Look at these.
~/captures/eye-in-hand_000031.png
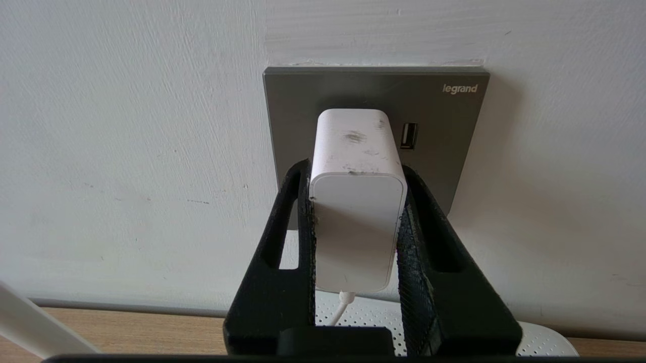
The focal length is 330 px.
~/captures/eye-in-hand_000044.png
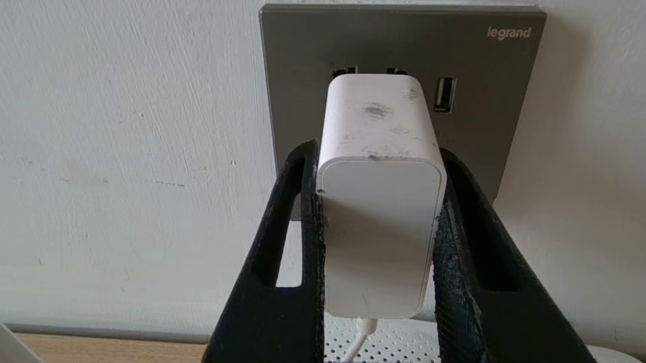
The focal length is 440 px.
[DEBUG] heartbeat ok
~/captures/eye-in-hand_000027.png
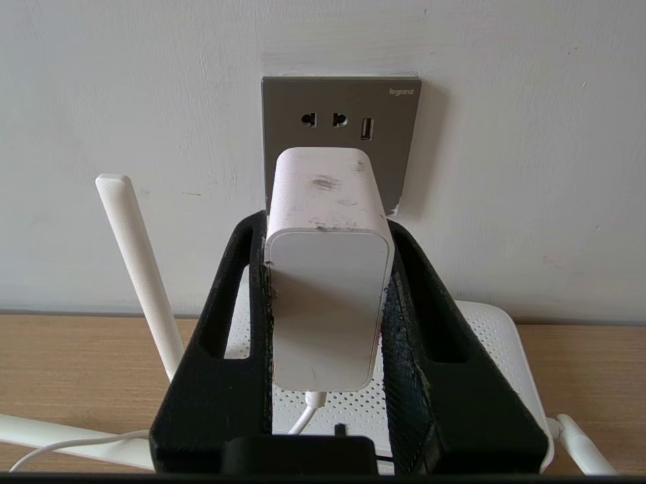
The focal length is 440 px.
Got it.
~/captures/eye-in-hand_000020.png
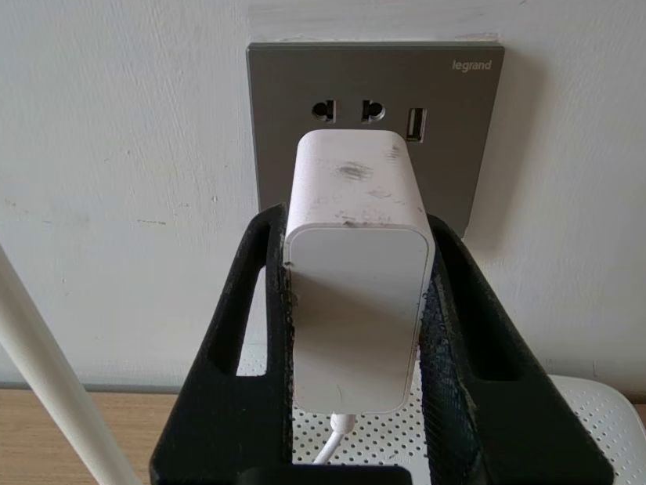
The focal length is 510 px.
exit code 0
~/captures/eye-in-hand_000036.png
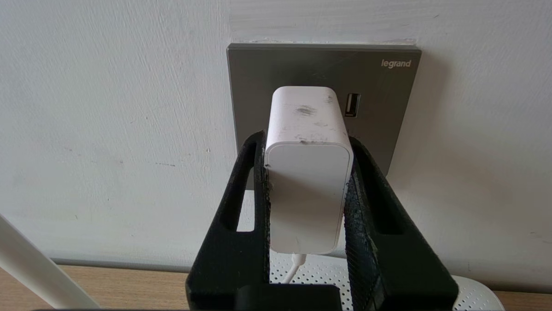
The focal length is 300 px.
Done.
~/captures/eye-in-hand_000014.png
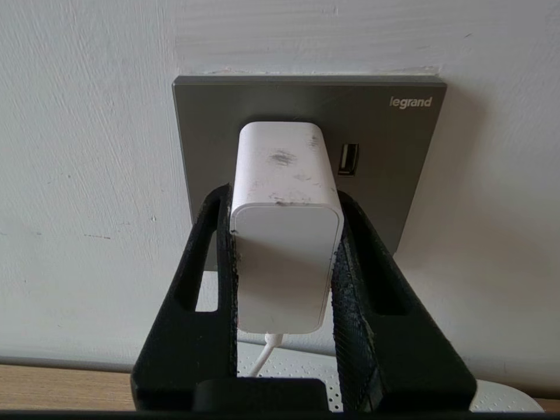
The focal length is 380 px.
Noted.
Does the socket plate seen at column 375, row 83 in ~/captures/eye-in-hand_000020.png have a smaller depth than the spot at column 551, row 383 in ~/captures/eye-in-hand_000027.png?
yes
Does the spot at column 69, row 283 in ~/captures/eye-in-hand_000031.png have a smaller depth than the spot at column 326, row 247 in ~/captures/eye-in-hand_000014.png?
no
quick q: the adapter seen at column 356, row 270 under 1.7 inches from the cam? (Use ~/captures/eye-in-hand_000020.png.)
no
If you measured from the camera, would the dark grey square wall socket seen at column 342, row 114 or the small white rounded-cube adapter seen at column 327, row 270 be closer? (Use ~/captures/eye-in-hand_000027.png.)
the small white rounded-cube adapter
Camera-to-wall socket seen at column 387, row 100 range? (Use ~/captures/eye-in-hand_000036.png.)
around 5.5 inches
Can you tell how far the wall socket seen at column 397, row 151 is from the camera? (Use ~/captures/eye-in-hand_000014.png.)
around 5.1 inches
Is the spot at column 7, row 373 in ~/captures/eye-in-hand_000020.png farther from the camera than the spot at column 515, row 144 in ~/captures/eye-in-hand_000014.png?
yes
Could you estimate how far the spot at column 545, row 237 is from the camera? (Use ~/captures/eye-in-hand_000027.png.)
around 12.1 inches
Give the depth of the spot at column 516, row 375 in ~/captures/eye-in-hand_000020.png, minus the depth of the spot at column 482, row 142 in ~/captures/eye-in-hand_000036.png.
-3.0 inches
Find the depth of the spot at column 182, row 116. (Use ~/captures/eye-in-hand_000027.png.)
around 9.6 inches
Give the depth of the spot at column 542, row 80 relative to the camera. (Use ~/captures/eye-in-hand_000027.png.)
around 9.6 inches
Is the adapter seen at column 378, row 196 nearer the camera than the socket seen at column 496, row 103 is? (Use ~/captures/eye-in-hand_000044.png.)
yes
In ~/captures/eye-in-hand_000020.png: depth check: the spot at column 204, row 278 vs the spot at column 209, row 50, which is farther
the spot at column 204, row 278
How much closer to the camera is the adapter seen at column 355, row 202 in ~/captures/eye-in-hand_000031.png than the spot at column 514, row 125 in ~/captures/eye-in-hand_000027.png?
6.1 inches
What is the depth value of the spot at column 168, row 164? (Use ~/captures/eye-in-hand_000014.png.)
around 5.6 inches
